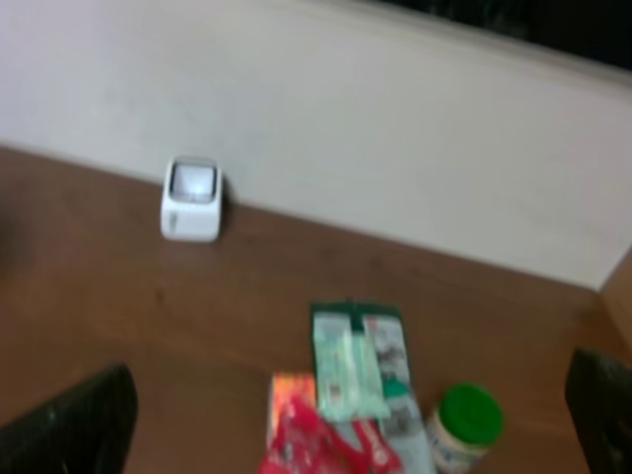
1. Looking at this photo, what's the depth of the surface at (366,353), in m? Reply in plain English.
From the viewpoint of this photo, the surface at (366,353) is 0.533 m away.
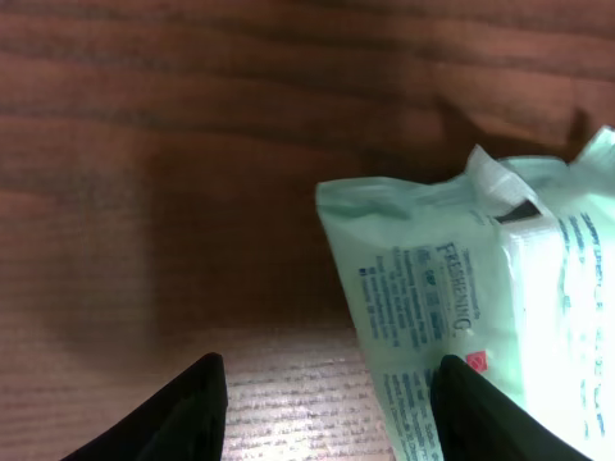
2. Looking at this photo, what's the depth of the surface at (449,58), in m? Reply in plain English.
From the viewpoint of this photo, the surface at (449,58) is 0.113 m away.
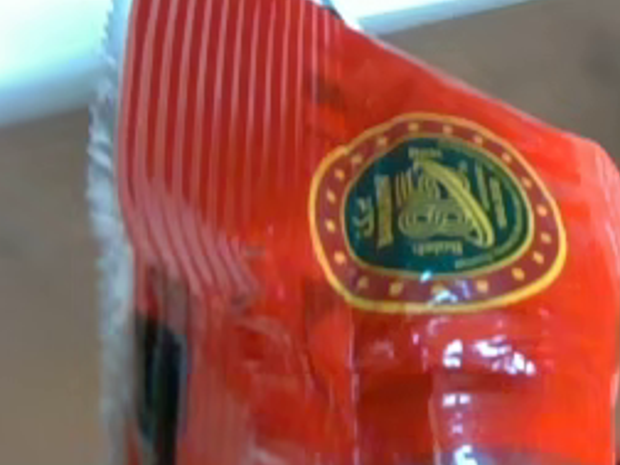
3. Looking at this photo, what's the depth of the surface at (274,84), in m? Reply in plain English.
From the viewpoint of this photo, the surface at (274,84) is 0.085 m away.
